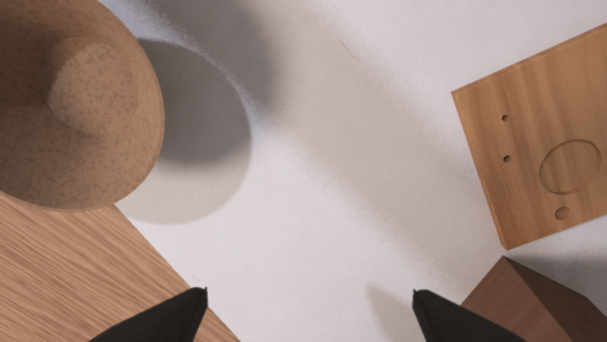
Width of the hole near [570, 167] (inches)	1.5
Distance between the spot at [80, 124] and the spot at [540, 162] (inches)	10.9
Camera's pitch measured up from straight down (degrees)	22
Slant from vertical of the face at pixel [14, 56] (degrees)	33
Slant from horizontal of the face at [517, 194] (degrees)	0
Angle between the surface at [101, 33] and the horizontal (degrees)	57
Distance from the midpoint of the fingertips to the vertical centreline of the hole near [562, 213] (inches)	6.5
